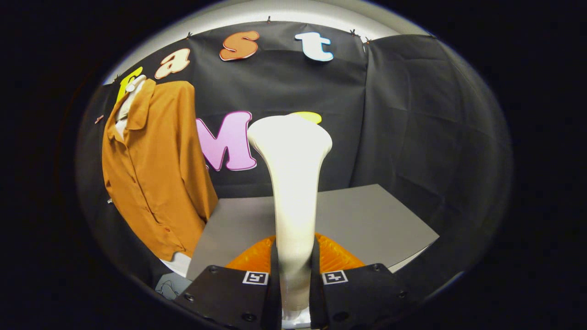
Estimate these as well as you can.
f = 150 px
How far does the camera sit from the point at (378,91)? 632 mm from the camera.
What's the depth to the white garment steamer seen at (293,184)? Looks like 112 mm.
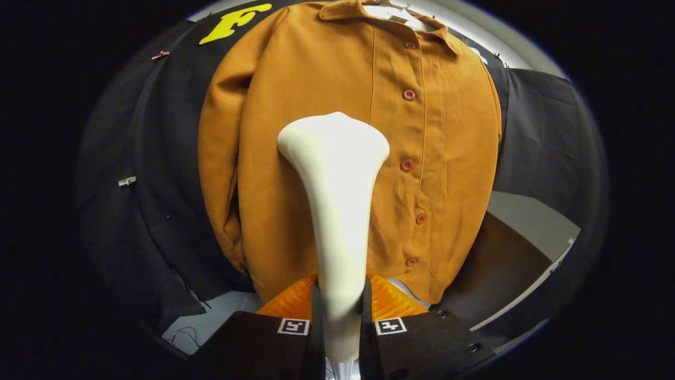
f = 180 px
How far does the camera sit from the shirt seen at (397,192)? 205 mm from the camera.
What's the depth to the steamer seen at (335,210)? Looks like 111 mm.
